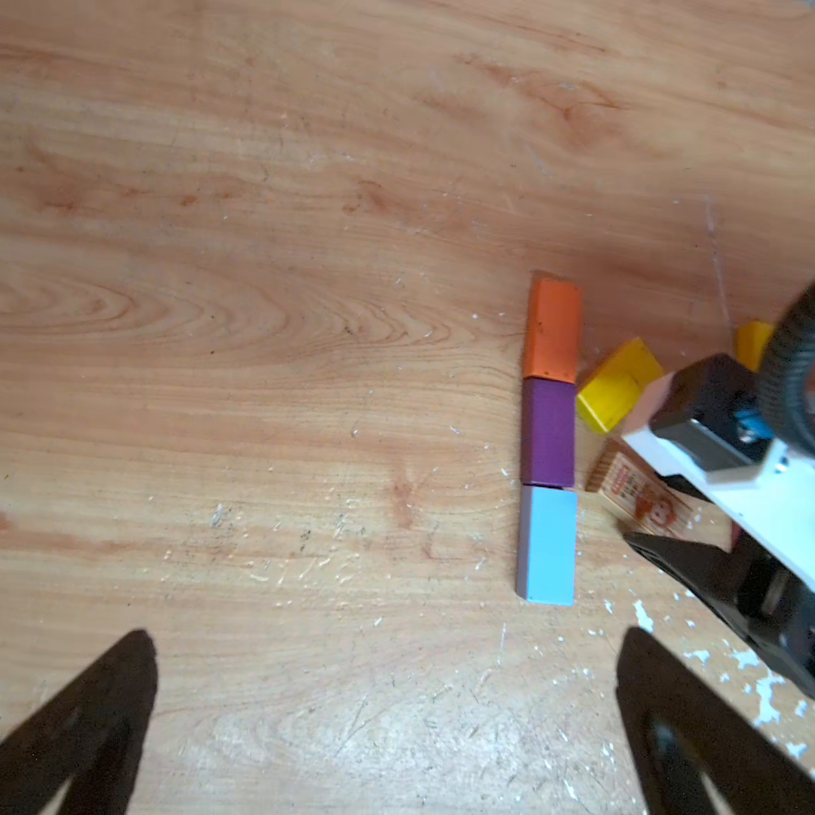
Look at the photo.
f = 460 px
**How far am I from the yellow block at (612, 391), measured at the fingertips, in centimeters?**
about 24.5cm

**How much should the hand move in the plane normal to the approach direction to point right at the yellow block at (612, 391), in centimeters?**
14.2cm right; 4.2cm down

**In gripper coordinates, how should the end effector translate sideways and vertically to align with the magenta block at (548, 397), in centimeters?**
9.9cm right; 4.1cm down

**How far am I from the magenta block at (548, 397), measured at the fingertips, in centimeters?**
about 21.6cm

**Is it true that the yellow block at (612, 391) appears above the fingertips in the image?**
yes

